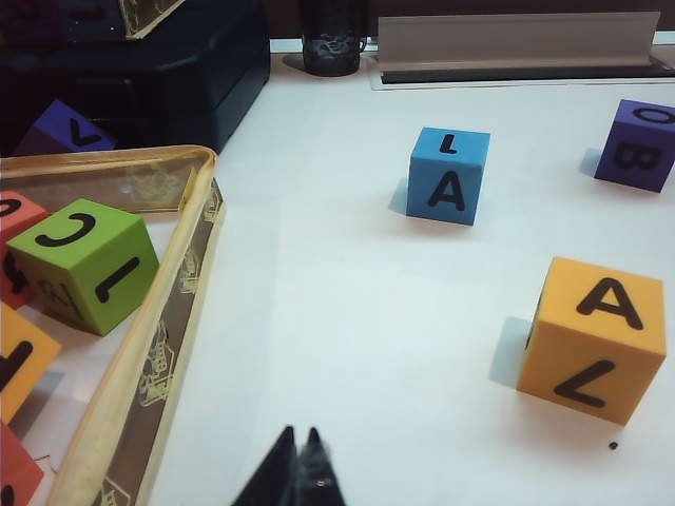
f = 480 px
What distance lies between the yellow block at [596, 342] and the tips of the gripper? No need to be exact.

approx. 158 mm

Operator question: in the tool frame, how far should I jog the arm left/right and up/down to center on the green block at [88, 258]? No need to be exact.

left: 125 mm and down: 43 mm

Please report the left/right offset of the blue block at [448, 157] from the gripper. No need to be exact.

right: 77 mm

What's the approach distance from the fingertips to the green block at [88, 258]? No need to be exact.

approx. 149 mm

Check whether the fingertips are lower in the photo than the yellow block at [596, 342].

yes

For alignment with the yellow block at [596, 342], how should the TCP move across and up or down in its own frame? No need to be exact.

right: 114 mm and down: 52 mm

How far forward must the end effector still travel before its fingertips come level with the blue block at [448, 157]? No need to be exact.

approx. 258 mm

